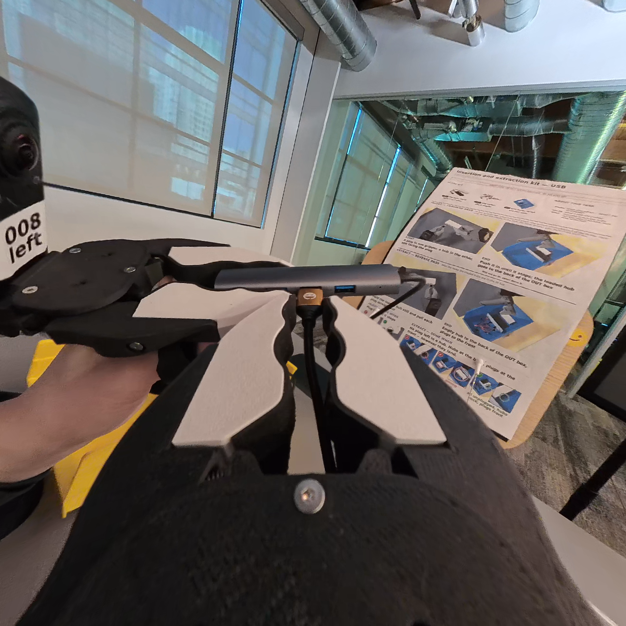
(1) Depth estimate for the spot at pixel (521, 469), please.
Solution: around 1.60 metres
(2) Distance of the spot at pixel (423, 27) from the lens?
Solution: around 2.40 metres
(3) The spot at pixel (610, 145) is how far from the camera?
Solution: around 3.52 metres
(4) The spot at pixel (275, 175) closer than 2 metres to the lens?
Solution: no
(5) The spot at pixel (582, 410) is how far from the camera?
Solution: around 2.71 metres
(6) Need the camera-distance difference: the spot at pixel (550, 115) minus the spot at pixel (600, 492).
Solution: around 1.49 metres
(7) What distance is there between the spot at pixel (582, 410) and the spot at pixel (423, 27)?
Solution: around 4.03 metres
(8) How much distance lies between the spot at pixel (275, 175) and the spot at pixel (550, 115), point to point?
Solution: around 3.34 metres
